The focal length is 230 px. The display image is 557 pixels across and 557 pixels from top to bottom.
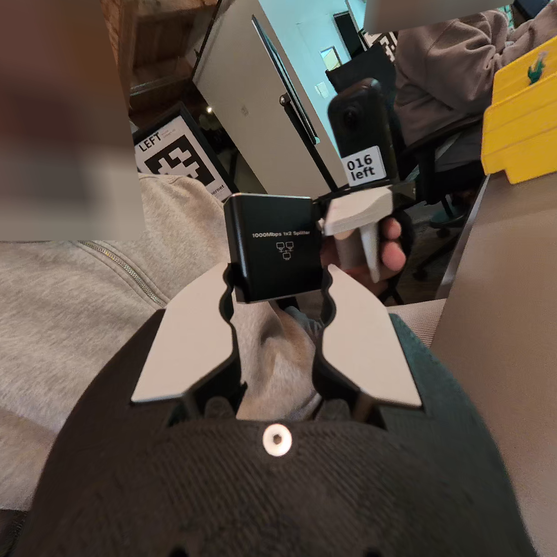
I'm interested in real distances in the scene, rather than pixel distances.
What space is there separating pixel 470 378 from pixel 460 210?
66.11 inches

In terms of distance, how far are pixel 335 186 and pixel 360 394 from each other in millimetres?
847

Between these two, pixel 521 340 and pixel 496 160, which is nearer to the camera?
pixel 521 340

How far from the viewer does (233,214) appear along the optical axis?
12.0 centimetres

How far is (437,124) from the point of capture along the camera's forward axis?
2.543 feet

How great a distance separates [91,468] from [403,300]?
1.383 metres

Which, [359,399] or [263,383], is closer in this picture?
[359,399]

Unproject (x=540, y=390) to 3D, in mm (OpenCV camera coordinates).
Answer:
(150, 64, 134)

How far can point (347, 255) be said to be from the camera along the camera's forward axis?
8.30 inches

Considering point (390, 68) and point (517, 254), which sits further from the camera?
point (390, 68)

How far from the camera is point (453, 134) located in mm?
713

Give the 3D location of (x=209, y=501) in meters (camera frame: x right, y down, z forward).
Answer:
(-0.012, 0.040, 0.042)

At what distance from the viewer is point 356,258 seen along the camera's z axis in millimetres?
211

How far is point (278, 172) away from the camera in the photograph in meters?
4.696

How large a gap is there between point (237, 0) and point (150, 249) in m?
4.796

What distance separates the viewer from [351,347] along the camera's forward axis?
0.254 feet

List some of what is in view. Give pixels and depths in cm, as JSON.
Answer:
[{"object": "switch", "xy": [276, 247], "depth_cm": 12.7}]

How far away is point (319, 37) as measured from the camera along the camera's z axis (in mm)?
3733
